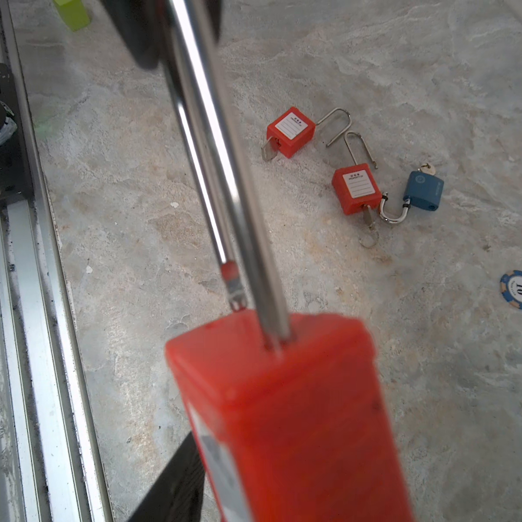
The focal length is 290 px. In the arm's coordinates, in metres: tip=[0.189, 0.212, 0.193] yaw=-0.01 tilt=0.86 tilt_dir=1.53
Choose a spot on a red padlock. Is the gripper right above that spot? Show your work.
Red padlock: at (292, 129)
Where the gripper would land: (247, 425)
Offset right in the image ~ 0.050 m
Offset up in the image ~ 0.297 m
Image right, in the arm's axes = (cos(yaw), sin(yaw)) = (cos(-0.01), sin(-0.01)) = (1.000, -0.010)
Image up, in the arm's axes = (-sin(yaw), cos(yaw)) = (0.010, 1.000)
Move = offset right * image right + offset up * image up = 0.050 * (1.000, -0.010) + 0.297 * (0.010, 1.000) = (0.053, 0.296) m
New position = tip + move = (0.189, 0.212) + (0.053, 0.296) = (0.242, 0.508) m
Distance to move = sqrt(0.053**2 + 0.296**2) = 0.301 m
Lined up (within 0.02 m)? 0.301 >= 0.02, so no
